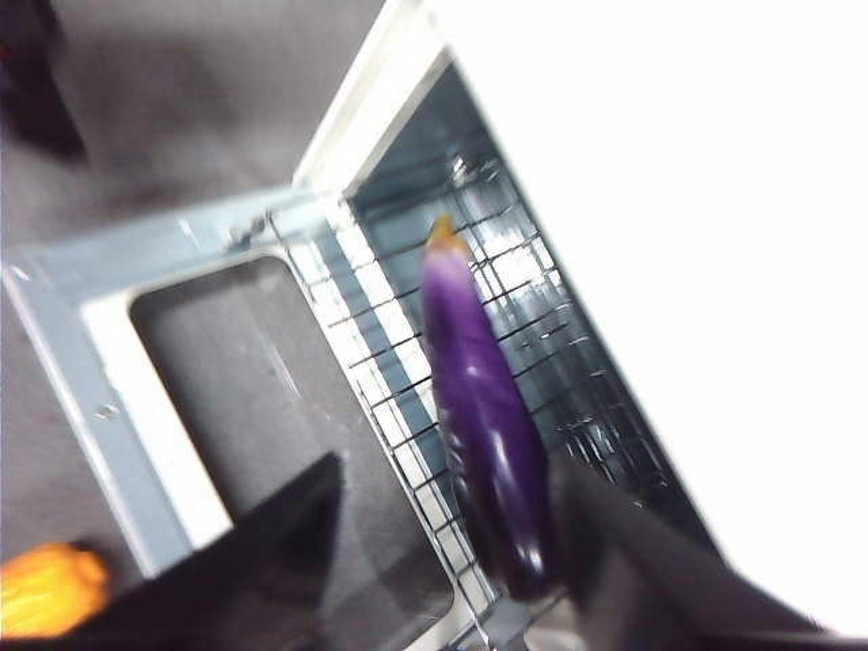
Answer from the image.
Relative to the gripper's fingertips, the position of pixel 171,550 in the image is lower.
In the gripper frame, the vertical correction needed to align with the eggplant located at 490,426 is 6.3 cm down.
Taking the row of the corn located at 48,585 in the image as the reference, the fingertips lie above it.
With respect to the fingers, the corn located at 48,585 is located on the left.
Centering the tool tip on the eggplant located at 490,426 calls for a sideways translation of 1.9 cm to the right.
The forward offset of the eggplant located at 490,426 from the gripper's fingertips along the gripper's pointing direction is 12.2 cm.
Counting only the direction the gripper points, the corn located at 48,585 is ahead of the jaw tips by 8.9 cm.
